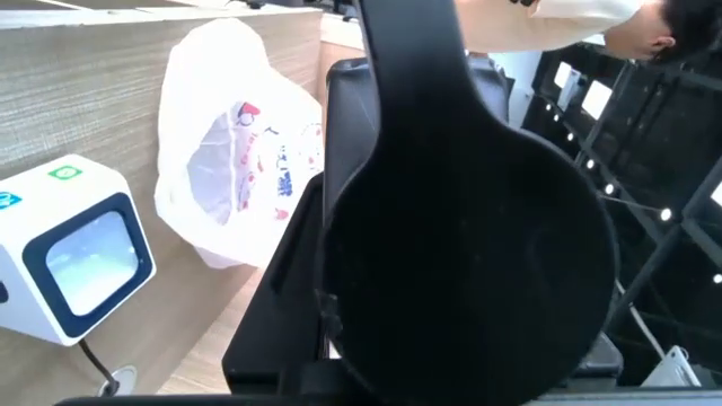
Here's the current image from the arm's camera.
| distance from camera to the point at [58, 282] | 10 in |
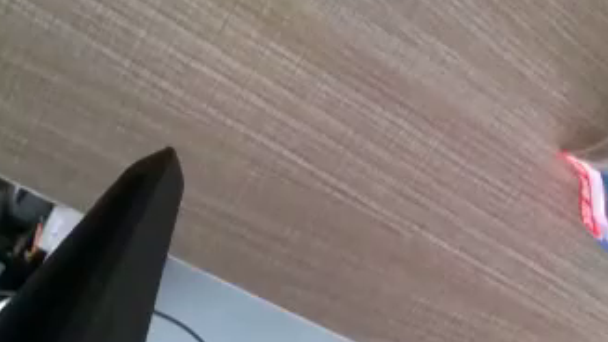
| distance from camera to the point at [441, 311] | 11 in |
